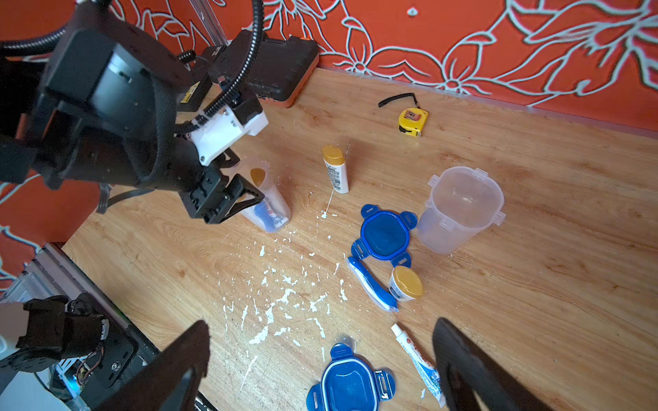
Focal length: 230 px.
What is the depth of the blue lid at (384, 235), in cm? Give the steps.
Real size ≈ 8.6 cm
Opposite edges: (380, 259), (389, 211)
Size in pixels = √((389 − 380)² + (259 − 211)²) = 49 px
Depth = focal length × real size ÷ size in pixels = 230 × 8.6 ÷ 49 = 40.4 cm
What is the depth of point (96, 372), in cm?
41.5
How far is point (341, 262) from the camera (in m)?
0.420
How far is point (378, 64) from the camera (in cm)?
59.4
